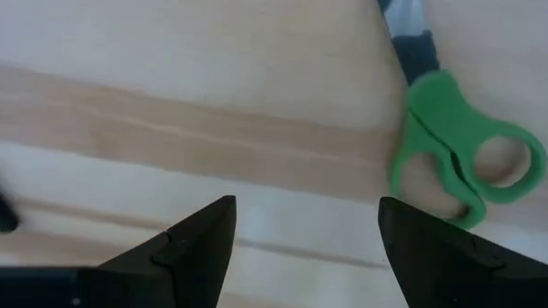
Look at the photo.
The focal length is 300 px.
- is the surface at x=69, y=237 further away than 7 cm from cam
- Yep
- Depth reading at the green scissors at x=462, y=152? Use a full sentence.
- The green scissors at x=462, y=152 appear at a camera distance of 11.5 cm.
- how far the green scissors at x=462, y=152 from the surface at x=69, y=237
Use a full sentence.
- A string stretched from the green scissors at x=462, y=152 to the surface at x=69, y=237 would measure 21.5 cm.
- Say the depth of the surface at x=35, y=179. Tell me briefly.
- The depth of the surface at x=35, y=179 is 15.8 cm.
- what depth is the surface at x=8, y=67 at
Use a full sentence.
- The distance from the camera to the surface at x=8, y=67 is 12.7 cm.
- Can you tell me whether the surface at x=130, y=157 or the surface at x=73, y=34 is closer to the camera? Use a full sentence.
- Of the surface at x=130, y=157 and the surface at x=73, y=34, the camera is closer to the surface at x=73, y=34.
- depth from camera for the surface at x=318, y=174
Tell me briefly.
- The surface at x=318, y=174 is at a depth of 13.6 cm.
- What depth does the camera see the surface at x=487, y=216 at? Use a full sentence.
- The distance between the camera and the surface at x=487, y=216 comes out to 13.6 cm.
